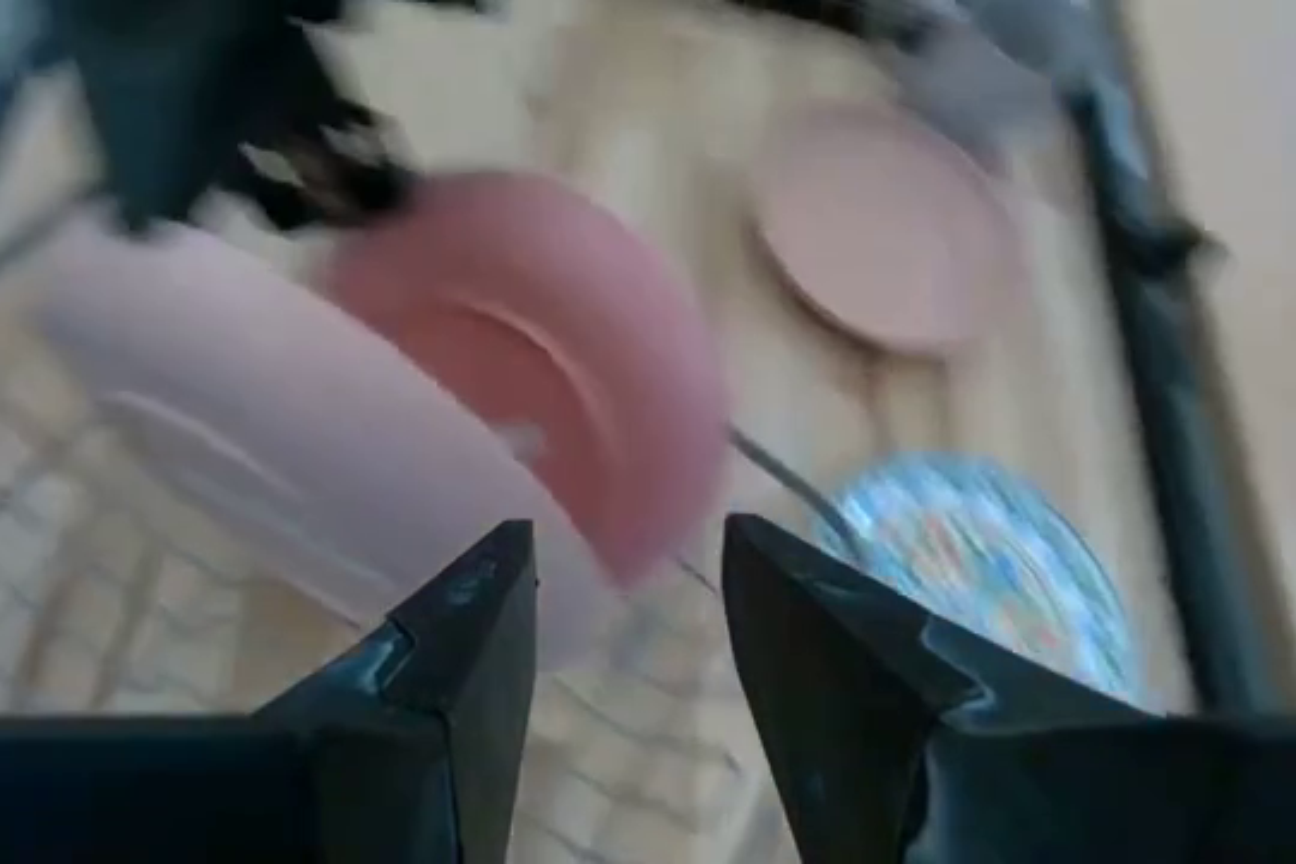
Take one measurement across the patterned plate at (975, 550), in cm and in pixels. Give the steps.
True size ~ 17.8 cm
Opposite edges: (852, 484), (1126, 617)
Size in pixels = sqrt((1126 - 852)**2 + (617 - 484)**2) = 305 px
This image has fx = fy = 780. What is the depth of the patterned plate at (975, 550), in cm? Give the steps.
Depth = focal length * true size / size in pixels = 780 * 17.8 / 305 = 45.5 cm
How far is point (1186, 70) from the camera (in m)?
0.675
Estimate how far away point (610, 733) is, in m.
0.366
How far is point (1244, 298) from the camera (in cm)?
57.8
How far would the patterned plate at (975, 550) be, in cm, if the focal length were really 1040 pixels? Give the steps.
Depth = focal length * true size / size in pixels = 1040 * 17.8 / 305 = 60.7 cm
